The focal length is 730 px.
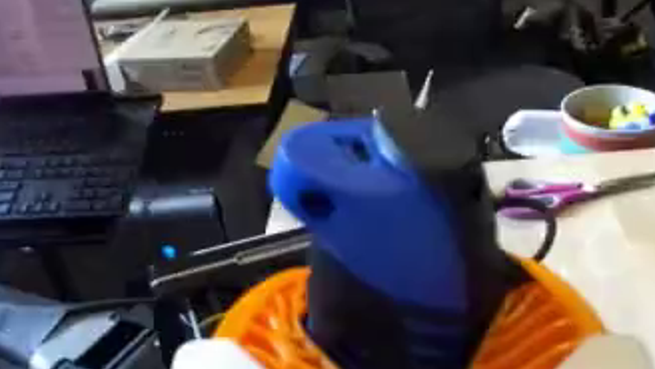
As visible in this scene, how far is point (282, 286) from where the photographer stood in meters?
0.158

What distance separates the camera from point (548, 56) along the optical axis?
9.101ft

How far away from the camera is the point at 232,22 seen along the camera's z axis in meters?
1.825

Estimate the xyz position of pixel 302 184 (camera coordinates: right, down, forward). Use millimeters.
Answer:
(-4, 0, 140)

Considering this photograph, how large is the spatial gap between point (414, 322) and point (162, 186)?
5.161ft

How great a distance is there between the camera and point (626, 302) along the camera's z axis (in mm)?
705

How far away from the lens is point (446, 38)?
2.292 m

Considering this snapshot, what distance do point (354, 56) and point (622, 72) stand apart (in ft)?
4.399

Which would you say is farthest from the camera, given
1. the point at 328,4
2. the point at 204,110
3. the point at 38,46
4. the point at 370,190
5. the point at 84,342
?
the point at 328,4

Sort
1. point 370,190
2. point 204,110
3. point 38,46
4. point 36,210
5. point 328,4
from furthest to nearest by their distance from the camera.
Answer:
point 328,4, point 204,110, point 38,46, point 36,210, point 370,190

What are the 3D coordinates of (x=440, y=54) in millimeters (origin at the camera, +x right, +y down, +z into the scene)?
(357, -408, 2291)

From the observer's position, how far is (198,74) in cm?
164.2

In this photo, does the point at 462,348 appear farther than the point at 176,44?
No

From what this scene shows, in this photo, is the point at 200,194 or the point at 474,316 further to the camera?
the point at 200,194

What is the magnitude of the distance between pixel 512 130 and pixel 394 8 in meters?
1.165

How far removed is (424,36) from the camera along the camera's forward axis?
2.279 meters

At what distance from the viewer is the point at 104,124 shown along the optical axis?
1.183 metres

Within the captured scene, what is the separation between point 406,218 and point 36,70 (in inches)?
46.26

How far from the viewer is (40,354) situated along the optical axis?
44.8cm

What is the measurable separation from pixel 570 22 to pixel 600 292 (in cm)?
242.5

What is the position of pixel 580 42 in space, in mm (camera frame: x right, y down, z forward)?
(1004, -564, 2841)

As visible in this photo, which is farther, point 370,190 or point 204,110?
point 204,110

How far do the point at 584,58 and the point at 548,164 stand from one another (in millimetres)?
2057
